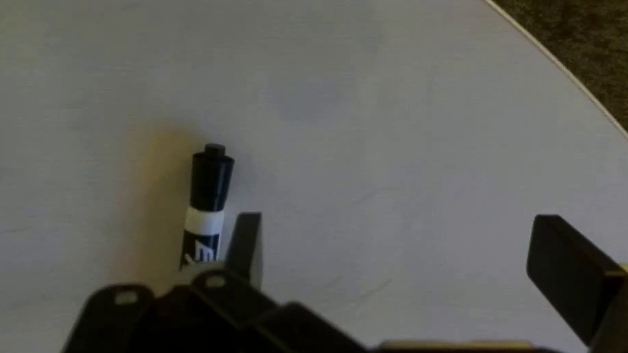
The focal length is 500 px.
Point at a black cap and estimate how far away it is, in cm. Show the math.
Position in the image: (211, 162)
Opposite edges: (209, 210), (214, 143)
Size in pixels = √((214 − 209)² + (210 − 143)²) = 67 px
Physical size ≈ 3.0 cm
Depth = focal length × physical size ÷ size in pixels = 500 × 3.0 ÷ 67 = 22.4 cm
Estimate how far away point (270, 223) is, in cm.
24.1
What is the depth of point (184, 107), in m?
0.224
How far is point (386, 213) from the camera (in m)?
0.247
